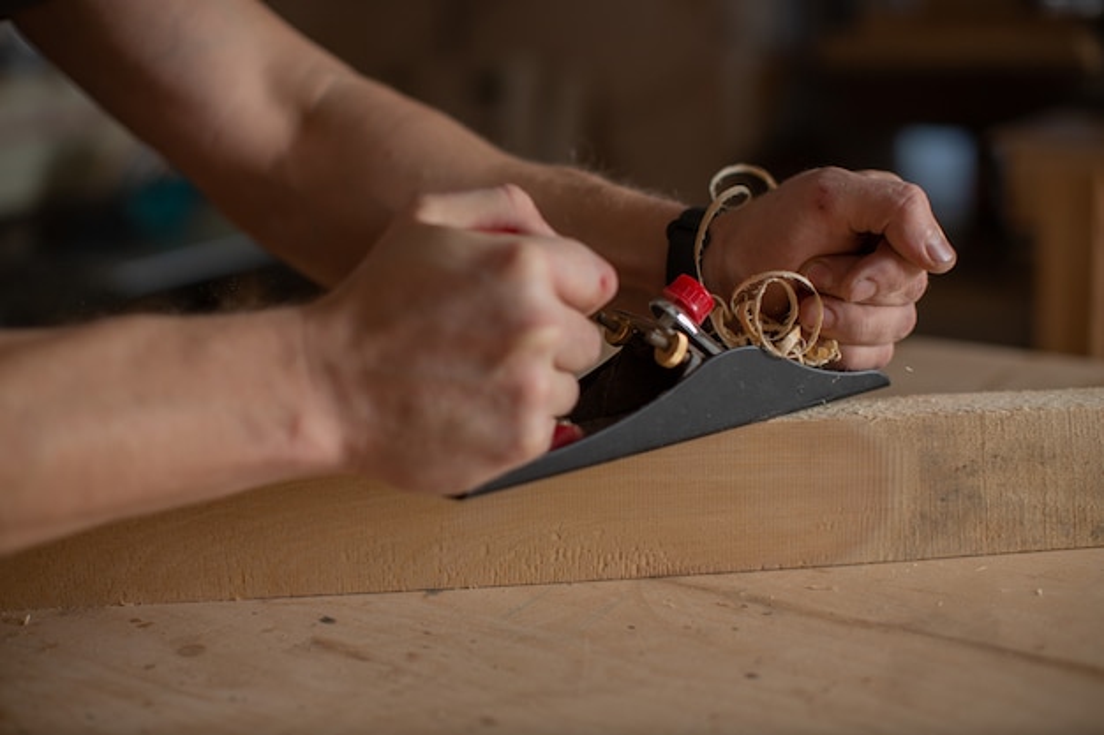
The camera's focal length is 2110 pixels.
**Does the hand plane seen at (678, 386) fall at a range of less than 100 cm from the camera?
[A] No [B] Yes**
B

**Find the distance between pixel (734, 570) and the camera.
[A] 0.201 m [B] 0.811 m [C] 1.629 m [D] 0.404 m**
B

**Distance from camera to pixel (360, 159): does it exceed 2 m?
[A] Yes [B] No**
B

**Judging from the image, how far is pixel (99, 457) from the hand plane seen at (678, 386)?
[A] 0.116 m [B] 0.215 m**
B

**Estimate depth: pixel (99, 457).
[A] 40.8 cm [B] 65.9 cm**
B

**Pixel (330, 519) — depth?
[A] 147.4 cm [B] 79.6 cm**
B

